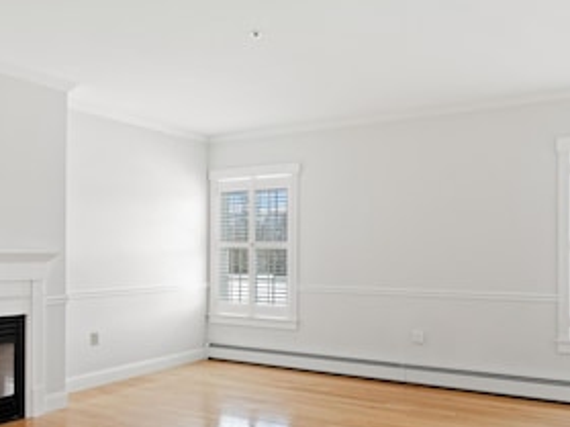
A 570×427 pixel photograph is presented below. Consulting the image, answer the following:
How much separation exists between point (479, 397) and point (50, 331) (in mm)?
3665

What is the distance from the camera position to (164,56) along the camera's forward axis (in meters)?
4.34

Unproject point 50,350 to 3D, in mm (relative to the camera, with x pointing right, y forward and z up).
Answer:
(-1870, 4804, -1115)

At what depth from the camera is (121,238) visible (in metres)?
5.90

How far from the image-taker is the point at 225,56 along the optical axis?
4294 millimetres

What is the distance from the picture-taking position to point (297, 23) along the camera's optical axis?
3.66 meters

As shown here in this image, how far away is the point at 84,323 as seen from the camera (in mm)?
5482

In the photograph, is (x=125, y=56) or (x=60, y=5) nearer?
(x=60, y=5)

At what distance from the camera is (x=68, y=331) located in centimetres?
534

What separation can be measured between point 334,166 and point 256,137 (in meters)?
1.05

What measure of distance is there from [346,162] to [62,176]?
8.89 ft

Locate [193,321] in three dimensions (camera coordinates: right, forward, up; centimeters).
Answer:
(-102, 671, -125)

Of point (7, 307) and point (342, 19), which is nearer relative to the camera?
point (342, 19)

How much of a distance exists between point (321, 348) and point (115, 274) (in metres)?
2.21

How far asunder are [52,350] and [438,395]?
3299 millimetres

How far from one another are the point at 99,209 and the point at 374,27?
325 centimetres

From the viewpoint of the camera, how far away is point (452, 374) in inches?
209

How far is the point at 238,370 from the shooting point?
20.4 feet

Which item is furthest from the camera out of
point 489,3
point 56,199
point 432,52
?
point 56,199

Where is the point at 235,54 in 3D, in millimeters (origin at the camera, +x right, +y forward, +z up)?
(-326, 4246, 1098)

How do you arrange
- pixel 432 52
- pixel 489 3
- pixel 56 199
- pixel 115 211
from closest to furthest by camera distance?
pixel 489 3 < pixel 432 52 < pixel 56 199 < pixel 115 211

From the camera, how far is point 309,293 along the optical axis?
20.6 ft

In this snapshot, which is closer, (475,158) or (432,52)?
(432,52)
